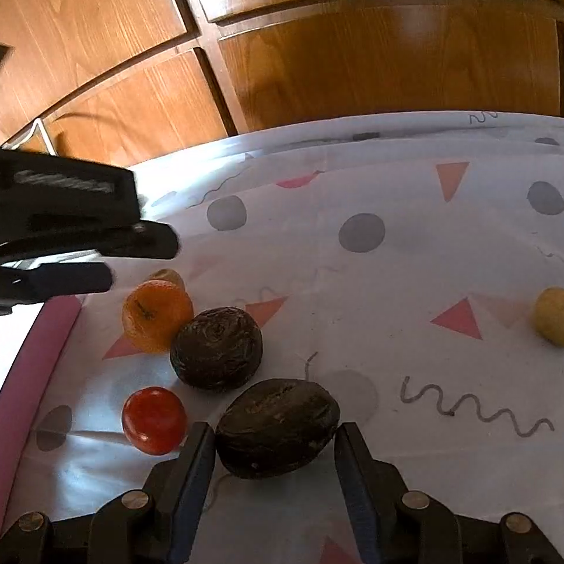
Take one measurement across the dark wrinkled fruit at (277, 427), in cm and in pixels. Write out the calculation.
True span ≈ 3.3 cm
Edge pixels: (258, 383), (295, 469)
Span in the image = √((295 - 258)² + (469 - 383)²) = 94 px
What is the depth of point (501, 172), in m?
0.19
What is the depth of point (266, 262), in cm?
22.4
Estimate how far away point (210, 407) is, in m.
0.16
